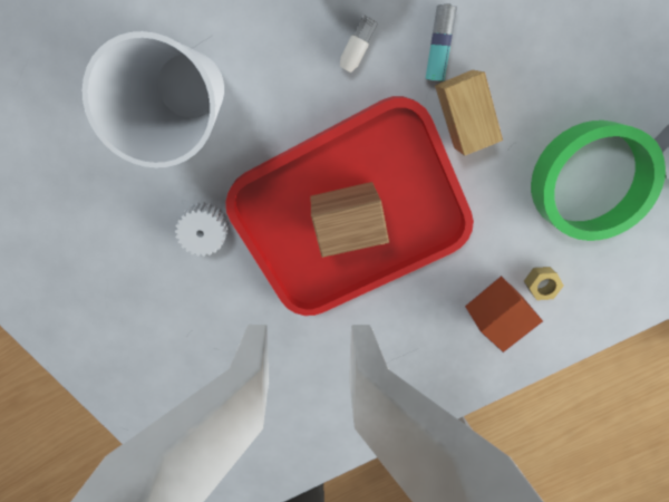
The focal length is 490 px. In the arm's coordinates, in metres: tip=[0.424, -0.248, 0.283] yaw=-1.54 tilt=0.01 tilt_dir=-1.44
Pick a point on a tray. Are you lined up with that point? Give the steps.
Tray: pixel (343, 160)
Where the gripper would land: (306, 144)
Gap right in the image ~ 0.030 m
Gap up in the image ~ -0.014 m
Image right, in the arm's axes = (cos(yaw), sin(yaw)) = (cos(-1.54), sin(-1.54)) = (0.031, -1.000)
Image up, in the arm's axes = (-sin(yaw), cos(yaw)) = (1.000, 0.031)
Move = gap right * image right + gap up * image up = 0.030 * (0.031, -1.000) + (-0.014) * (1.000, 0.031) = (-0.013, -0.030) m
Goal = tip + move = (0.424, -0.248) + (-0.013, -0.030) = (0.411, -0.278) m
Length of the move = sqrt((-0.013)**2 + (-0.030)**2) = 0.033 m
Lined up (within 0.02 m)? 0.033 >= 0.02, so no
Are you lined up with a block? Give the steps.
Block: pixel (348, 219)
Where the gripper would land: (306, 144)
Gap right in the image ~ 0.031 m
Gap up in the image ~ -0.046 m
Image right, in the arm's axes = (cos(yaw), sin(yaw)) = (cos(-1.54), sin(-1.54)) = (0.031, -1.000)
Image up, in the arm's axes = (-sin(yaw), cos(yaw)) = (1.000, 0.031)
Move = gap right * image right + gap up * image up = 0.031 * (0.031, -1.000) + (-0.046) * (1.000, 0.031) = (-0.045, -0.032) m
Goal = tip + move = (0.424, -0.248) + (-0.045, -0.032) = (0.379, -0.280) m
Length of the move = sqrt((-0.045)**2 + (-0.032)**2) = 0.055 m
Lined up (within 0.02 m)? 0.055 >= 0.02, so no
